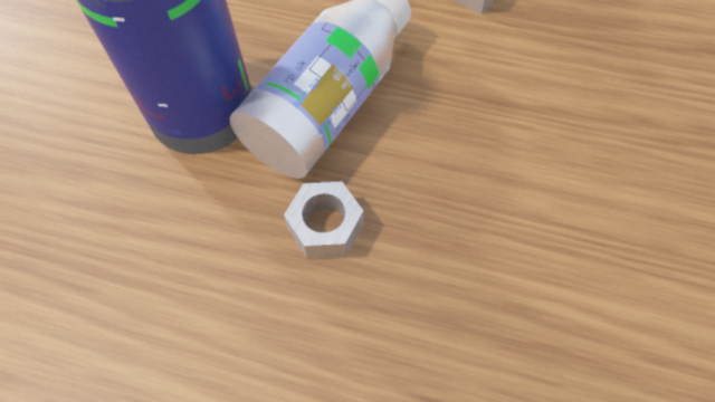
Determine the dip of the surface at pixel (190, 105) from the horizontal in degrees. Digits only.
90
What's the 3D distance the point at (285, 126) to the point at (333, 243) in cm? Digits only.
5.7
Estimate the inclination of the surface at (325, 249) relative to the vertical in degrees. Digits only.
1
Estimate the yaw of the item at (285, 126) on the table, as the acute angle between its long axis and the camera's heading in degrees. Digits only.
36
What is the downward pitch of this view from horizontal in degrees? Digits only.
63
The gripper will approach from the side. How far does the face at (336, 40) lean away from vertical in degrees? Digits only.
82
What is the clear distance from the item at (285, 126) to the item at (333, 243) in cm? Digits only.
0.5
